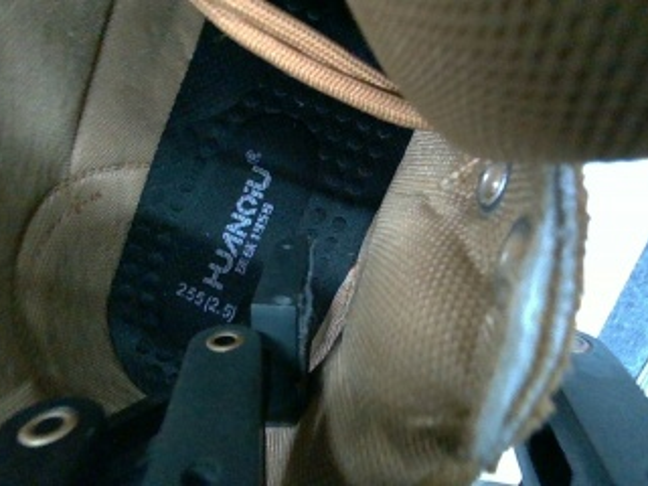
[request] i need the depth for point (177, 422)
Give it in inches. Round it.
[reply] 2 inches
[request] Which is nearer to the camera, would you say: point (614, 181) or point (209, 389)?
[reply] point (209, 389)
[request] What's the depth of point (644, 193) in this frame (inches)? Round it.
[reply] 8 inches
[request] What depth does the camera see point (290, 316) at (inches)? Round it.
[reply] 3 inches
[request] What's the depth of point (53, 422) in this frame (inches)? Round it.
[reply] 2 inches
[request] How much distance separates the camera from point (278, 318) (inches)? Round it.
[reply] 3 inches
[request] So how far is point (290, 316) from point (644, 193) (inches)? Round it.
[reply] 8 inches
